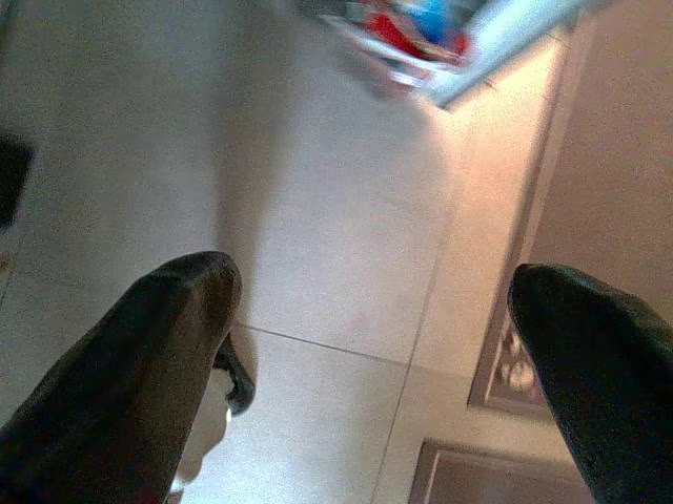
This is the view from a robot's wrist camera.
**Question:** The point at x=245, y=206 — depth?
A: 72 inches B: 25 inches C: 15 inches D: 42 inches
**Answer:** B

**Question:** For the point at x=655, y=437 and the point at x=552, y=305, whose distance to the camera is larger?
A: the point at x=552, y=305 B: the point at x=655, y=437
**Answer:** A

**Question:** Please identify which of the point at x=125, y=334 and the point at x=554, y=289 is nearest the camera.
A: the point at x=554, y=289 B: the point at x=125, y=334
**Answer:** B

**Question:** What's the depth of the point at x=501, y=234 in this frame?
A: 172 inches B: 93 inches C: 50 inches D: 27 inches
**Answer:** D

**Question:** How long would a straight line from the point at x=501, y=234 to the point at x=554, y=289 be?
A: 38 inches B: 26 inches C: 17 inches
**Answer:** B

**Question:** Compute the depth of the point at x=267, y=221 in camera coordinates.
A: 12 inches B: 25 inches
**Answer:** B

